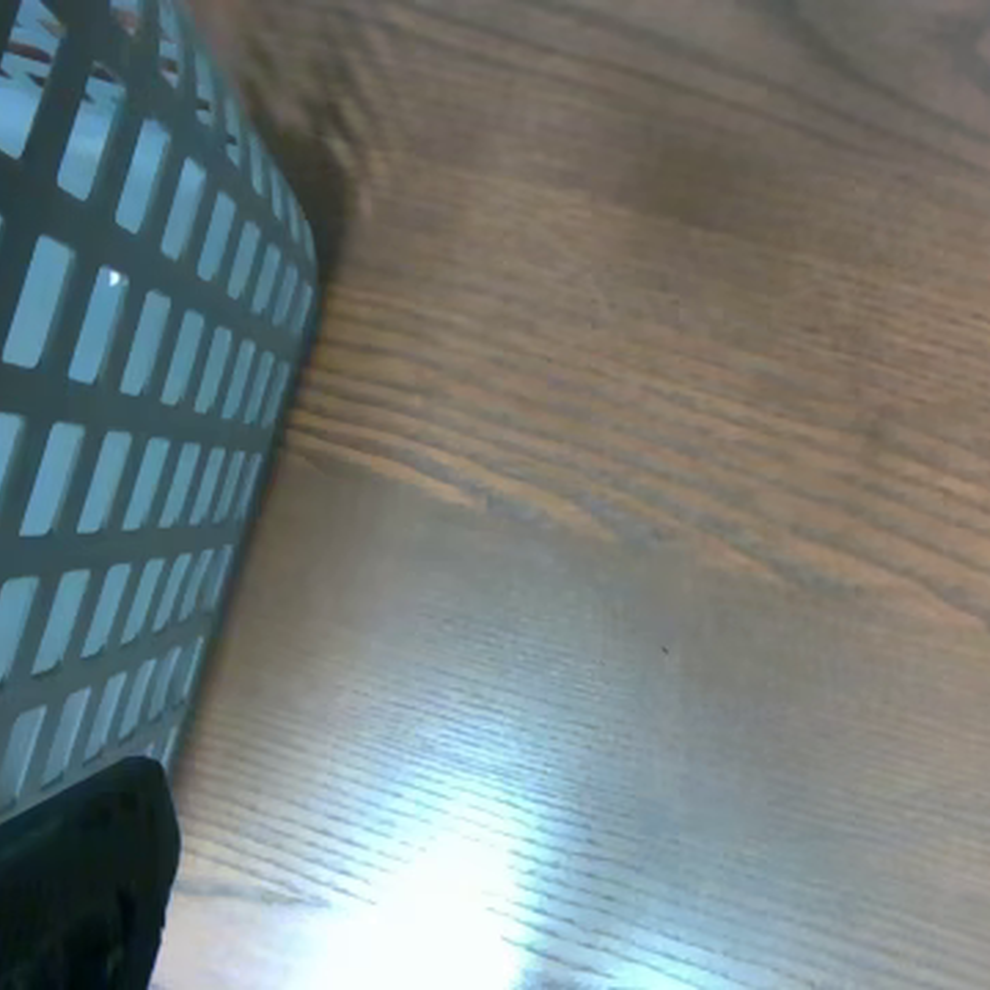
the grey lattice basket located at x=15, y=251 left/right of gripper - left
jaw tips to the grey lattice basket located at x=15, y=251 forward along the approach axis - 4 in
